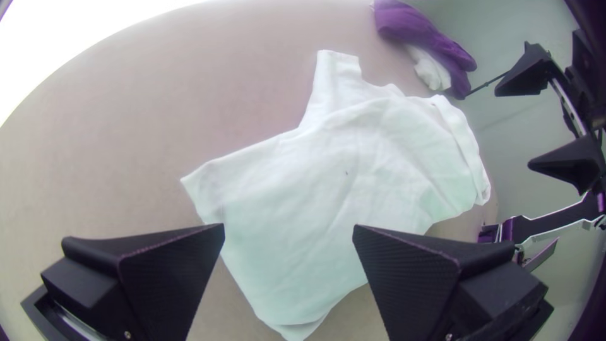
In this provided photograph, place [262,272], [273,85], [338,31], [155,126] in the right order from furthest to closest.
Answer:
[338,31] > [273,85] > [155,126] > [262,272]

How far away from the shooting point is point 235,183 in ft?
0.369

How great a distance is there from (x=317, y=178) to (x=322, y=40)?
257mm

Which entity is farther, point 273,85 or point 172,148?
point 273,85

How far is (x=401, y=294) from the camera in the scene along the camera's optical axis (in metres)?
0.062

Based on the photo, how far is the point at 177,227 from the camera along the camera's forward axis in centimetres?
16.0

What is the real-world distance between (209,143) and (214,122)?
22 millimetres

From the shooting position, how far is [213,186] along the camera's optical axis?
0.373ft

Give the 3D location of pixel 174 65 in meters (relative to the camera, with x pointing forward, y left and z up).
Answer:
(0.187, 0.120, 0.116)

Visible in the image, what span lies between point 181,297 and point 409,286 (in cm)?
8.1

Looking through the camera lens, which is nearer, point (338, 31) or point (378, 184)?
point (378, 184)

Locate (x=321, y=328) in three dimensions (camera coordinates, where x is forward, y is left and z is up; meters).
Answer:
(0.182, -0.035, -0.159)

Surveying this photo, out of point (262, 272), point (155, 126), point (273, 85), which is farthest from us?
point (273, 85)

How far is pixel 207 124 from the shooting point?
18.9cm

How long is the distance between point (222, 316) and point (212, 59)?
0.843 ft

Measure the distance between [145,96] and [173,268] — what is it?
0.601ft

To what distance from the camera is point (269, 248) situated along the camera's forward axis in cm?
11.6

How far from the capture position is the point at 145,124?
16.6cm

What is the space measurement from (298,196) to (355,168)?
43mm

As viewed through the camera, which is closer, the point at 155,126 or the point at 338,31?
the point at 155,126

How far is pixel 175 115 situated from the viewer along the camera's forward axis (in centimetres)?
17.9

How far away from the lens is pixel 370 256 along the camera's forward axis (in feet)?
0.291

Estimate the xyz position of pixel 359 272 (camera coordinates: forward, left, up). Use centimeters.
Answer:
(12.7, -4.7, -6.4)
